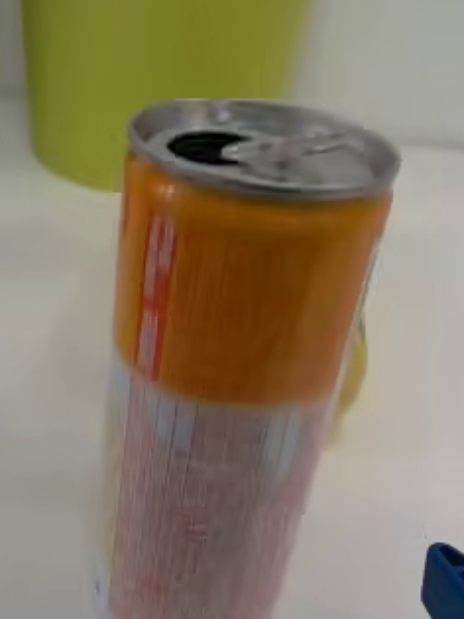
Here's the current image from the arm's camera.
- Give the depth of the surface at 262,30 relative to the camera.
(1) 0.44 meters (2) 0.67 meters (3) 1.02 meters
- (1)
- Give an estimate of the distance between the surface at 232,566 and the surface at 370,382.
(1) 0.17 meters (2) 0.24 meters (3) 0.35 meters
- (1)
- whats closer to the camera the surface at 232,566 or the surface at 124,274
(1) the surface at 232,566 (2) the surface at 124,274
- (2)
- How far back is the surface at 370,382 relative to the surface at 166,205, as seen by the camera?
(1) 0.19 meters (2) 0.38 meters (3) 0.54 meters (4) 0.27 meters
- (1)
- how far is it the surface at 166,205 to the surface at 441,146
(1) 0.54 meters (2) 1.36 meters (3) 0.86 meters (4) 0.34 meters
- (1)
- I want to know how far the surface at 118,484 is from the camera.
(1) 0.28 meters (2) 0.46 meters (3) 0.17 meters (4) 0.74 meters
- (3)
- What's the distance from my viewpoint to the surface at 441,146?
(1) 0.64 meters (2) 0.14 meters (3) 0.30 meters (4) 0.06 meters
- (1)
